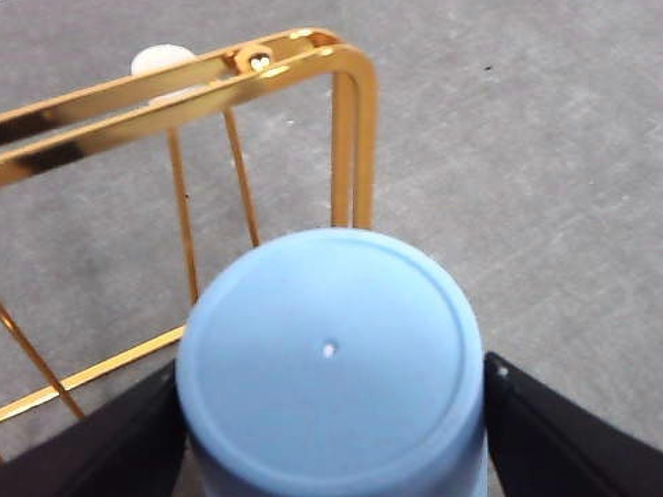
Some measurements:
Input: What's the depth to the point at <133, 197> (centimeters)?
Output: 35.5 centimeters.
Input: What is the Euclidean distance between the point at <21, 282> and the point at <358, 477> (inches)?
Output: 10.8 inches.
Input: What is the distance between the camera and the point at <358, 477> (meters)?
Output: 0.094 meters.
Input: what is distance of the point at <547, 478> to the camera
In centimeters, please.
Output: 9.9 centimeters.
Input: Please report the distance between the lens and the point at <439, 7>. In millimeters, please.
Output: 483 millimeters.
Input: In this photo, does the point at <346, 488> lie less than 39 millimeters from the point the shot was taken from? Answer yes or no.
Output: No.
